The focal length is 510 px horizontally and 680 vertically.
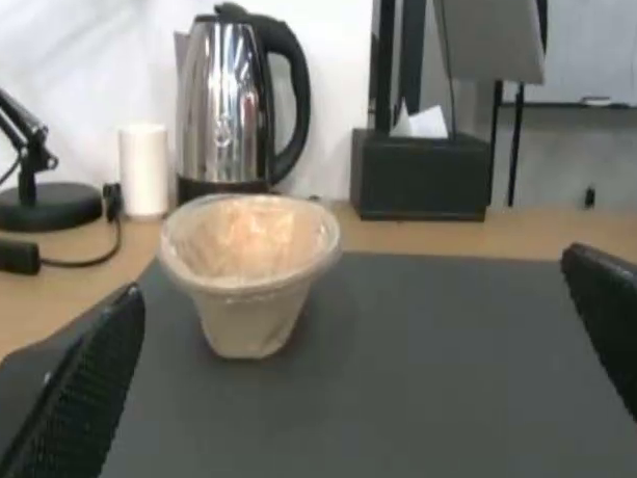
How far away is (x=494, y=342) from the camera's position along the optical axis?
42.6 centimetres

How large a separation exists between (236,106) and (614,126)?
267.2 cm

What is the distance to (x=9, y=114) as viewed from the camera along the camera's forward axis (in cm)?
66.4

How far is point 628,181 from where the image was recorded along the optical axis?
9.246ft

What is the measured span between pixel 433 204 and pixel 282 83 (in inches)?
11.56

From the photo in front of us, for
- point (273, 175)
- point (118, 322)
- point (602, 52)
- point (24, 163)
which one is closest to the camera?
point (118, 322)

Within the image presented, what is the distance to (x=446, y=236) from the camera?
2.316 feet

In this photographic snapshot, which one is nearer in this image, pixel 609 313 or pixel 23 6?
pixel 609 313

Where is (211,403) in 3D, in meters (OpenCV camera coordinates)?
(-0.068, 0.078, 0.321)

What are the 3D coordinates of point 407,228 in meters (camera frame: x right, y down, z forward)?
(0.129, -0.012, 0.743)

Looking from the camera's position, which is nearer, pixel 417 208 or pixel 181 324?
pixel 181 324

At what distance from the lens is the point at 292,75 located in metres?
0.791

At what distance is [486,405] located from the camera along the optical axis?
0.338m

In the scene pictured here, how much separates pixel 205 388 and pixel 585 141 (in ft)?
9.644

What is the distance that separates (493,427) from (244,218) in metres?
0.280

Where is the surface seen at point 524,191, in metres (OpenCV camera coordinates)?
(1.165, -0.202, 2.903)

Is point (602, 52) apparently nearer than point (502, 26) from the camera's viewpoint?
No

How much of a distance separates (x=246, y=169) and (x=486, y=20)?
55.24 inches

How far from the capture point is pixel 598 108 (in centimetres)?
272.2

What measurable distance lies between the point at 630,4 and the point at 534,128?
2.034 feet

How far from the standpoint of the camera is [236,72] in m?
0.718

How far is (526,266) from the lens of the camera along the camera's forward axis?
0.612m

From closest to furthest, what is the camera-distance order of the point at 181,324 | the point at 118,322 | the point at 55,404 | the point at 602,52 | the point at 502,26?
the point at 55,404 < the point at 118,322 < the point at 181,324 < the point at 502,26 < the point at 602,52
